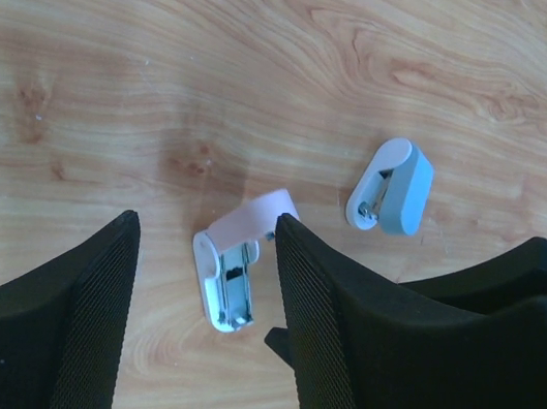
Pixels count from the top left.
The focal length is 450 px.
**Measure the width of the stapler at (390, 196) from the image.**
It's about 4.3 centimetres across.

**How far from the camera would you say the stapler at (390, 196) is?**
The depth is 28.3 centimetres.

